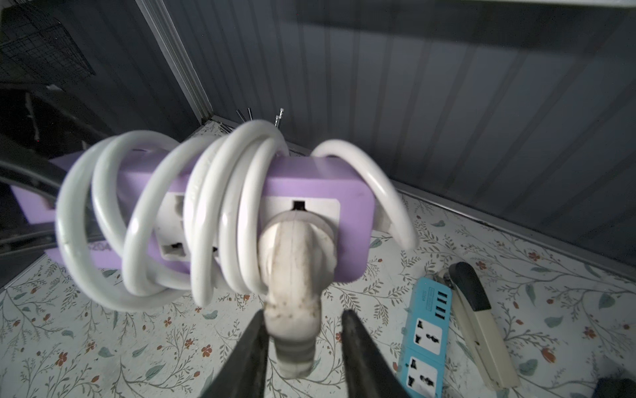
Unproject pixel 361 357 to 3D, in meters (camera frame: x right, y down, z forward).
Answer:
(0.016, 0.046, 0.067)

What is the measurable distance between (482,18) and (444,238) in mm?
329

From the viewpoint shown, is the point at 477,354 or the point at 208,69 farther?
the point at 208,69

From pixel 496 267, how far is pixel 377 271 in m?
0.206

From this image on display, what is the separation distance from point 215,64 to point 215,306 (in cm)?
56.4

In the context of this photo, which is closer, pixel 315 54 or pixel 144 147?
pixel 144 147

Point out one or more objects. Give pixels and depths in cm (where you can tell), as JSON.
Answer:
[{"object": "blue strip", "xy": [427, 330], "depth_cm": 32.7}, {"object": "white cord", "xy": [213, 193]}, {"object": "stapler", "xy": [479, 309], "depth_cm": 31.8}]

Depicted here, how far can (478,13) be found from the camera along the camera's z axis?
0.278 m

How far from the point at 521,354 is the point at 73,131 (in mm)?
547

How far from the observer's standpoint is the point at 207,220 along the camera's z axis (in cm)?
7.3

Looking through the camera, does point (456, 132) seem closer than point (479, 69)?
No

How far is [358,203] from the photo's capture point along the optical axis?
8.4cm

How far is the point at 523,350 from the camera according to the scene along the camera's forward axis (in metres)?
0.326

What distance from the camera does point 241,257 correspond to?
0.256 feet

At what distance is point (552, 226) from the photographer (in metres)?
0.411

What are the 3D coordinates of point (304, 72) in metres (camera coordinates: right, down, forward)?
(-0.008, -0.243, 0.473)

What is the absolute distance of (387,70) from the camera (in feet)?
1.252

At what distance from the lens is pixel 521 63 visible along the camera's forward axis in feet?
0.944
